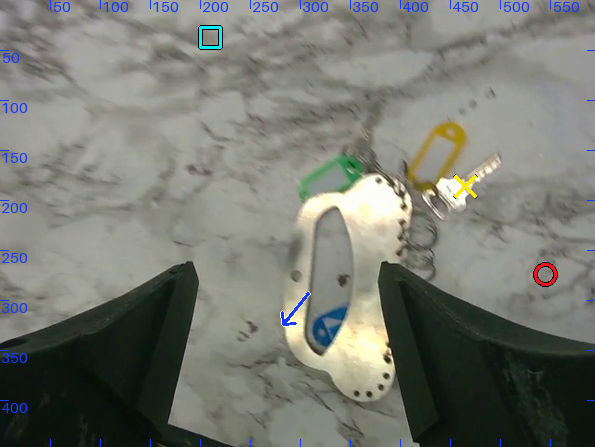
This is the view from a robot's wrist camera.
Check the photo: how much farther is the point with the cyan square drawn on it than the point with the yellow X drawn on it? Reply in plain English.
I'd say 0.065 meters.
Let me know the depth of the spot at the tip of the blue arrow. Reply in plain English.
0.268 meters.
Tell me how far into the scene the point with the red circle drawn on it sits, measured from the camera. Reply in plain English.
Roughly 0.218 meters from the viewpoint.
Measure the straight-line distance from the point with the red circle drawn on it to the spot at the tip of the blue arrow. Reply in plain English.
0.174 meters or so.
